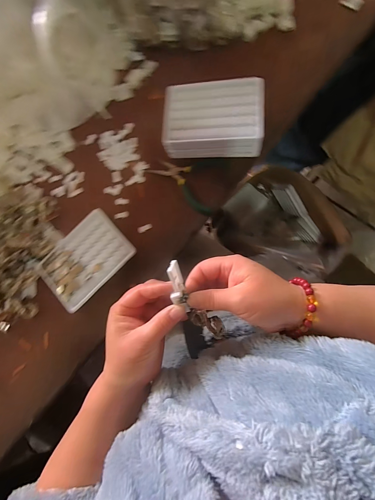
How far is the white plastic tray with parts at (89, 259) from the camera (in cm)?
37.3
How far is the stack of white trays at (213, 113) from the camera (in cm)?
36.0
